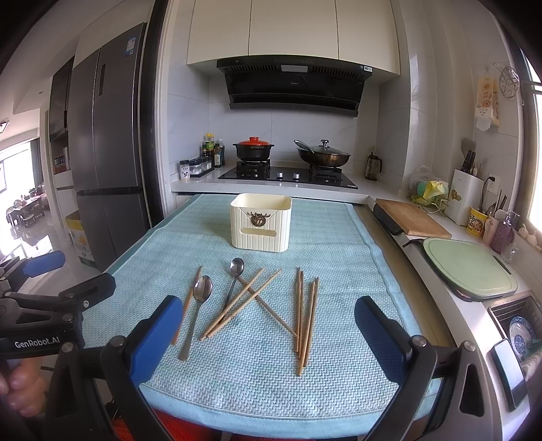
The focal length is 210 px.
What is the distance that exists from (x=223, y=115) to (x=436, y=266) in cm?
156.2

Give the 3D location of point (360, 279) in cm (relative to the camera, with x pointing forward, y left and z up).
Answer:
(47.1, -23.0, -11.1)

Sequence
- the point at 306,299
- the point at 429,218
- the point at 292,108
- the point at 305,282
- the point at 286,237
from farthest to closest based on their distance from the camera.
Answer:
the point at 292,108
the point at 429,218
the point at 286,237
the point at 305,282
the point at 306,299

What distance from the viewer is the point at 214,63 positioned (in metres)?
0.918

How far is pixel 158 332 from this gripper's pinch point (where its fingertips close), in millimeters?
72

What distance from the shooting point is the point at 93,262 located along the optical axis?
1.459 m

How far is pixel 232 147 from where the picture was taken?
1.457 metres

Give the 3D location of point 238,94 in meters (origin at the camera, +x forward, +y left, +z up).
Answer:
(1.150, 0.194, 0.931)

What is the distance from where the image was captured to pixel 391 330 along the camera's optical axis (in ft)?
0.241

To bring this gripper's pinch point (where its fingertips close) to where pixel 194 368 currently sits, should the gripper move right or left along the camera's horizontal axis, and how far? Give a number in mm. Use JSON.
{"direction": "left", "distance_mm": 116}

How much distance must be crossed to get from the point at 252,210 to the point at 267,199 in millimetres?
122

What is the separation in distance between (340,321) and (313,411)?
0.622 ft

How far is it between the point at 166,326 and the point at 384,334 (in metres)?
0.106

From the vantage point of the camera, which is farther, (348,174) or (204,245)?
(348,174)

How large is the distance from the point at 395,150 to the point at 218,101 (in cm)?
127.2

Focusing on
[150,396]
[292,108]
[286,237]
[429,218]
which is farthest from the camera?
[292,108]

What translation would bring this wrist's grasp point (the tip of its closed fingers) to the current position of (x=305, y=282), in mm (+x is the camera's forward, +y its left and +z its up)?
(339, -85, -74)

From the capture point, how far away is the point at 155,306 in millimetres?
375

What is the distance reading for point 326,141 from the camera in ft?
3.661

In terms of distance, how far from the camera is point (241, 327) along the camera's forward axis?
347 millimetres

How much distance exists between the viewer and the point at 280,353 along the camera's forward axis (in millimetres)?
302

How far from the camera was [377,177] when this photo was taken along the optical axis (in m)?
1.272

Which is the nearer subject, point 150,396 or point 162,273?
point 150,396

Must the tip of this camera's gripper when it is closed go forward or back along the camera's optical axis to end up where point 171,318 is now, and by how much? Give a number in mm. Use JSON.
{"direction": "back", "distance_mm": 30}

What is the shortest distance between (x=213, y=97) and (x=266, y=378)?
167.5 cm

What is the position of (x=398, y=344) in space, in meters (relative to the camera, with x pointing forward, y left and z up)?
(0.064, -0.054, -0.045)
